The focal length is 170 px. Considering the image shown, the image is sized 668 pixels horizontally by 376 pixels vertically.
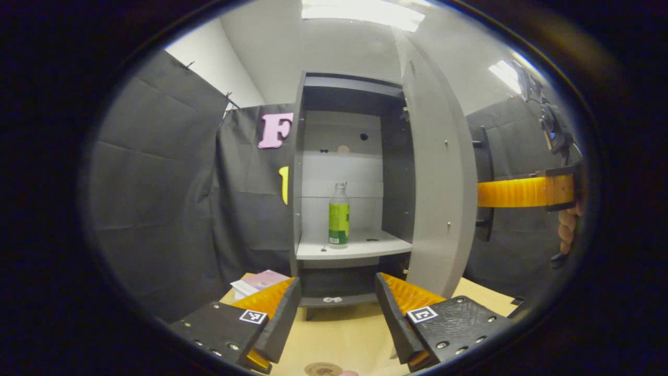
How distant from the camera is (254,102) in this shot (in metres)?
1.84

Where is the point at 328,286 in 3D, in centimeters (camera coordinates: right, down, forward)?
(-2.0, 43.7, 57.0)

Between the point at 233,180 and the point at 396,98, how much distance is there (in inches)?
43.60

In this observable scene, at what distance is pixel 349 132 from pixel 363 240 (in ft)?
1.83

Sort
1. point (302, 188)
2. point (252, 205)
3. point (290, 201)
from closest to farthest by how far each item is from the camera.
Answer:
point (290, 201) → point (302, 188) → point (252, 205)

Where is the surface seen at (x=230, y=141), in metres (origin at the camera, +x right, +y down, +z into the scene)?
(-0.784, -0.426, 1.045)

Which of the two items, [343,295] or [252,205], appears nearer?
[343,295]

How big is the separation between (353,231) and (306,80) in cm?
73.4

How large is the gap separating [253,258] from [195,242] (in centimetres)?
42.2

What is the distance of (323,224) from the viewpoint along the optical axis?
2.396 feet

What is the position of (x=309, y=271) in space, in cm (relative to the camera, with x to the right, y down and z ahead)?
(-11.4, 43.1, 69.8)

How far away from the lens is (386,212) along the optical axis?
72.3cm

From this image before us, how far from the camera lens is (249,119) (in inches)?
45.58

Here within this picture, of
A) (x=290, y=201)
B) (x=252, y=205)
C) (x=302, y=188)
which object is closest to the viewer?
(x=290, y=201)

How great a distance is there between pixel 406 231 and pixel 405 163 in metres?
0.28

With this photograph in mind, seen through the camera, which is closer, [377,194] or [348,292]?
[348,292]

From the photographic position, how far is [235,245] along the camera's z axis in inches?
36.88

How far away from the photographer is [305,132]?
72.9 centimetres

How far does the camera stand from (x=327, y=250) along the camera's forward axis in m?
0.49

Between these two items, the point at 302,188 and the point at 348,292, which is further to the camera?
the point at 302,188

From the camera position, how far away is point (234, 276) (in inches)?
35.55

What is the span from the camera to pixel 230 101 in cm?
107.9

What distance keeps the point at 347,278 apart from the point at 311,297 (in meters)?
0.21
